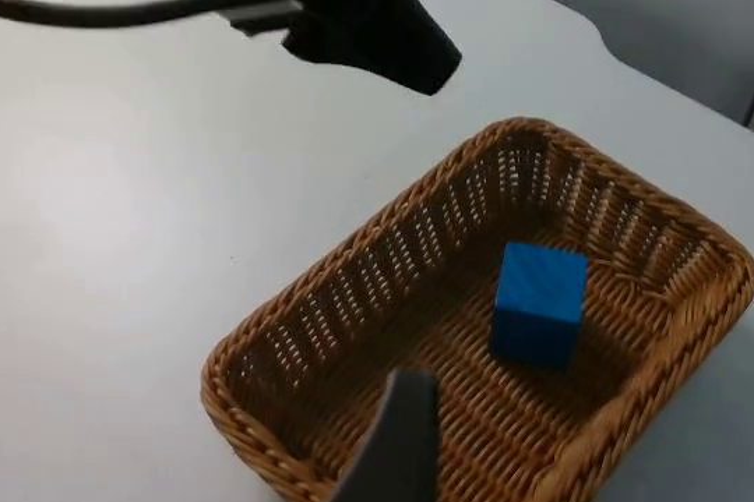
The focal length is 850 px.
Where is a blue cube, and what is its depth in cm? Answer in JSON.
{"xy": [539, 306], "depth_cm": 48.3}
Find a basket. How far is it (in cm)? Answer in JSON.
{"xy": [400, 296], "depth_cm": 54.7}
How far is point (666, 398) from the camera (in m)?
0.449
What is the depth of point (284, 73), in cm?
70.7
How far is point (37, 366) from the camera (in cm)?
52.6
